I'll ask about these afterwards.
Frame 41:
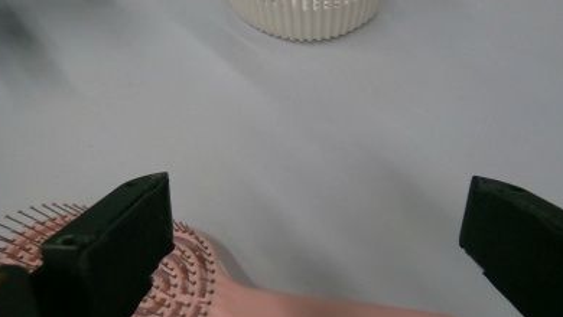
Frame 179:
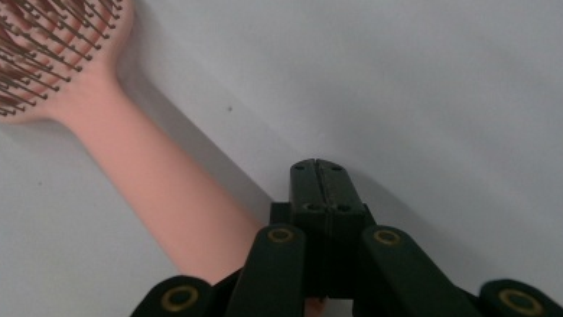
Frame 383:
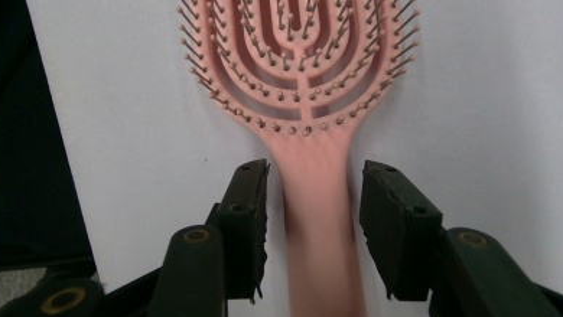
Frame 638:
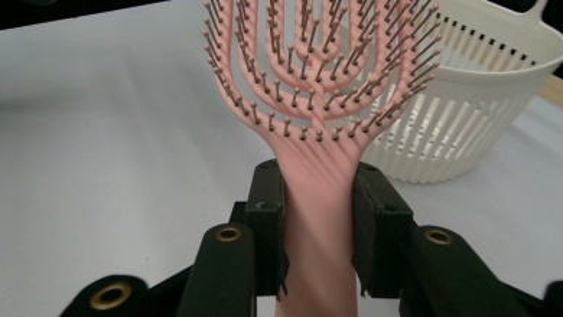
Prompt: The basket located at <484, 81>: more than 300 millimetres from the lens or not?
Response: no

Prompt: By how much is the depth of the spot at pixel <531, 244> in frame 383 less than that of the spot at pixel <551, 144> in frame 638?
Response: 148 millimetres

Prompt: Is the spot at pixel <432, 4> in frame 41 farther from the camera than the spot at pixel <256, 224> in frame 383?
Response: yes

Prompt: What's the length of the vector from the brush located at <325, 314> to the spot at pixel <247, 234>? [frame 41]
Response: 62 millimetres

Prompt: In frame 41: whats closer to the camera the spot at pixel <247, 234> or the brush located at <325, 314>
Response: the brush located at <325, 314>

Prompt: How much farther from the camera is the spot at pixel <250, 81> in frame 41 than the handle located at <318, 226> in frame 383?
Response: 155 millimetres

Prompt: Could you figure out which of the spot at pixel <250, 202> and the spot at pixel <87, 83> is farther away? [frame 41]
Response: the spot at pixel <87, 83>

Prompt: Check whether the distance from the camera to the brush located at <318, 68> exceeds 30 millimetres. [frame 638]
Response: yes

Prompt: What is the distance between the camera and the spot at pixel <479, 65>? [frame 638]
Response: 231 millimetres

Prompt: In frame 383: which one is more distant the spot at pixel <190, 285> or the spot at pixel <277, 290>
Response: the spot at pixel <277, 290>

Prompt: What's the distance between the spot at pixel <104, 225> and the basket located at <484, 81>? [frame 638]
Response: 246 millimetres

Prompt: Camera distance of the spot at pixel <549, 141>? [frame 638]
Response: 265 millimetres

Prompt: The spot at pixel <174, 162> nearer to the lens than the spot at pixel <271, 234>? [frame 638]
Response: no

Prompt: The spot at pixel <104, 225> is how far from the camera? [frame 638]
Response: 212 millimetres

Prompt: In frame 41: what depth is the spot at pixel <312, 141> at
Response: 206 millimetres

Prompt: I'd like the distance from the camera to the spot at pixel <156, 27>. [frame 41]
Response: 287 millimetres

